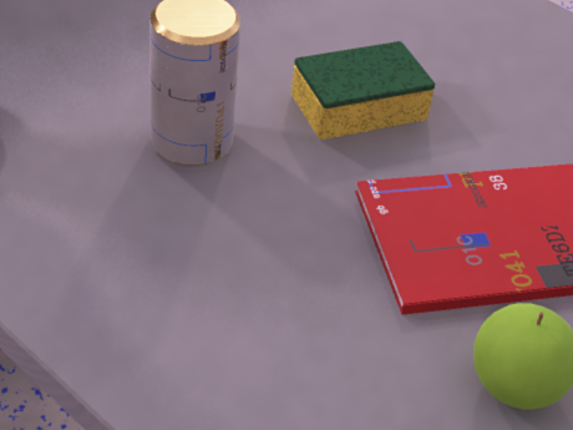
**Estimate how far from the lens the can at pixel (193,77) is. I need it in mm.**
761 mm

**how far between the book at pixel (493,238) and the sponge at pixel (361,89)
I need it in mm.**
169 mm

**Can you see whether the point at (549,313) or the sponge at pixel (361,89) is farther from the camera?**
The sponge at pixel (361,89)

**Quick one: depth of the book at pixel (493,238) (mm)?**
778 mm

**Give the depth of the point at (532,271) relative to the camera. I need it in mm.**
757 mm

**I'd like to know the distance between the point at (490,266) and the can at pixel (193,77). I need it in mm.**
255 mm

